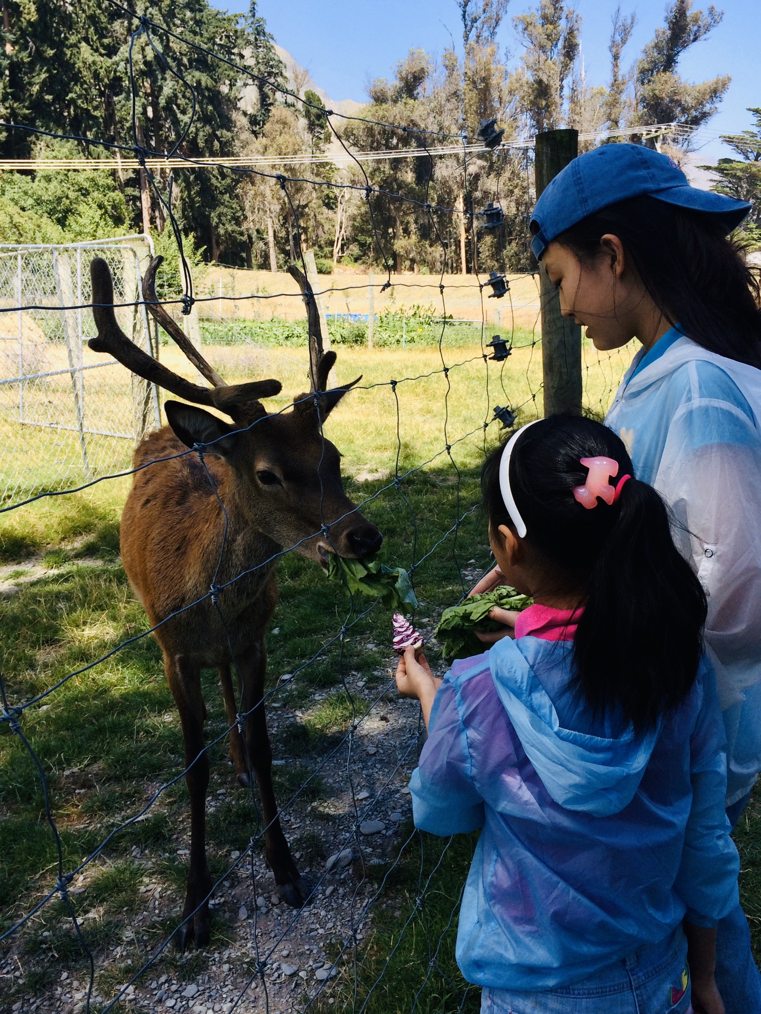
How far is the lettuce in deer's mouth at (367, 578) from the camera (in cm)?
248.8
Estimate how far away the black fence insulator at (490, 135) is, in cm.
336.7
